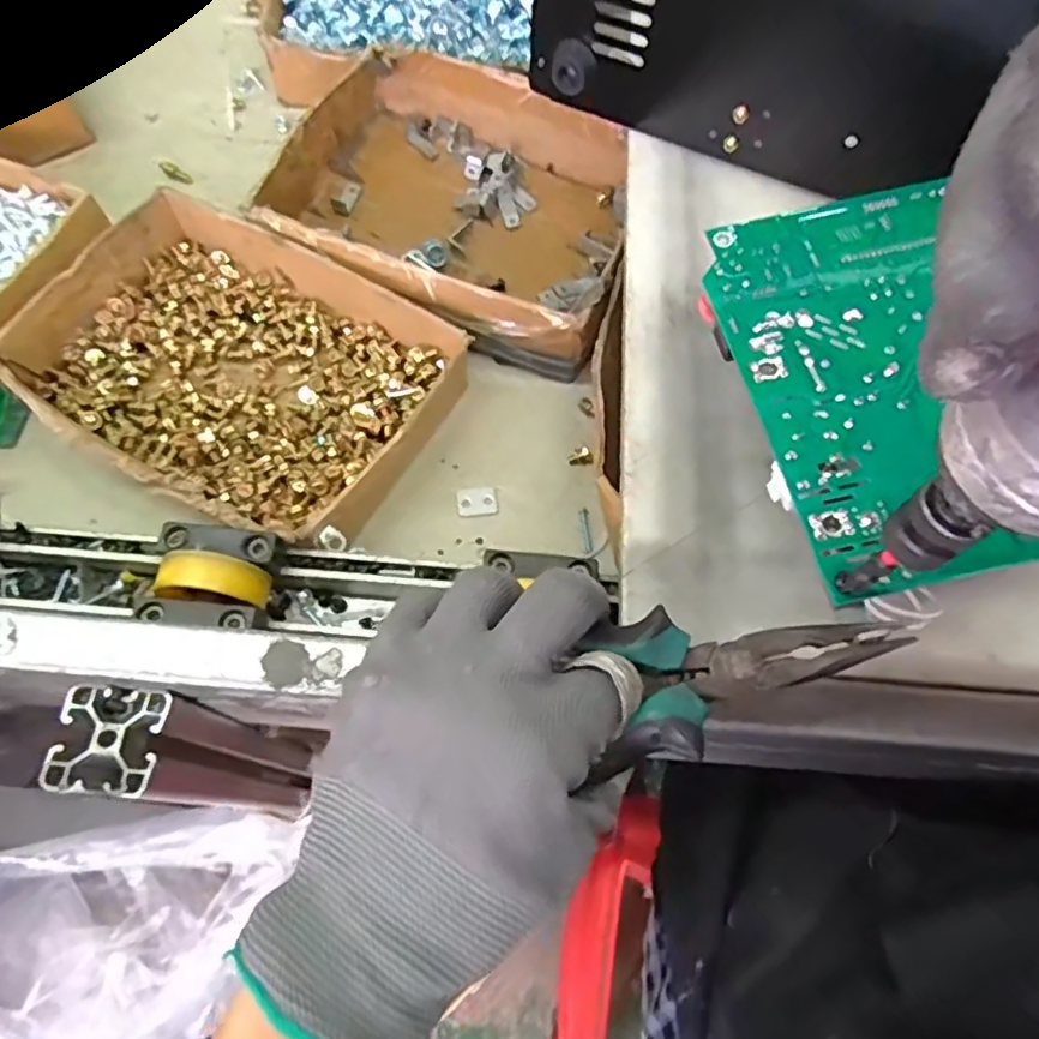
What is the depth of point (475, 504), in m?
0.382
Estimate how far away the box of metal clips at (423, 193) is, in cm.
43.8
